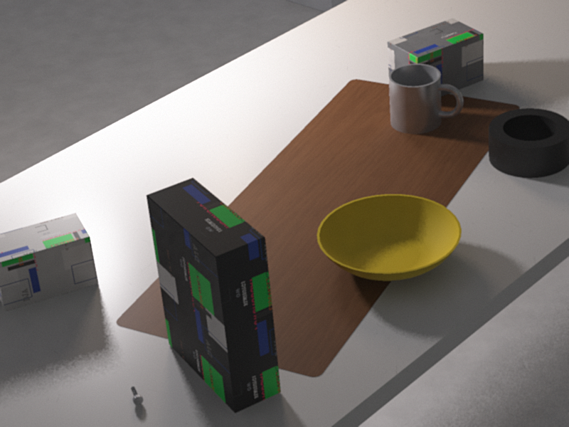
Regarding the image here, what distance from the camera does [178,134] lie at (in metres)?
2.117

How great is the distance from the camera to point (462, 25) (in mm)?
2173

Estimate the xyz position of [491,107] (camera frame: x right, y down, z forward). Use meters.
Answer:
(0.315, -0.160, 2.110)

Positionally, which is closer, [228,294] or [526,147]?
[228,294]

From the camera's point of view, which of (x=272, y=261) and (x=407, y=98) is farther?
(x=407, y=98)

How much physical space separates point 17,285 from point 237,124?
1.698 ft

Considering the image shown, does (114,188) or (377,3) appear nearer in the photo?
(114,188)

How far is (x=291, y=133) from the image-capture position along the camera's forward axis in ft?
6.861

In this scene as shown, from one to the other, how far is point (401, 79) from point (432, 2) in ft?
1.355

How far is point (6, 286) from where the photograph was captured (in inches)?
68.51

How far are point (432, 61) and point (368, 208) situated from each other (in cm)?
36.6

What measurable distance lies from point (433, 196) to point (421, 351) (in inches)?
13.41

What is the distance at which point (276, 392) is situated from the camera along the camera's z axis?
157.6cm

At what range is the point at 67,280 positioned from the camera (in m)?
1.772

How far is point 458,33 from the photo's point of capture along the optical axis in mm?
2149

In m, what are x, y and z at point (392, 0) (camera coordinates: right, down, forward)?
(0.192, -0.379, 2.474)

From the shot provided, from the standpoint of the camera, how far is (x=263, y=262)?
1.481m
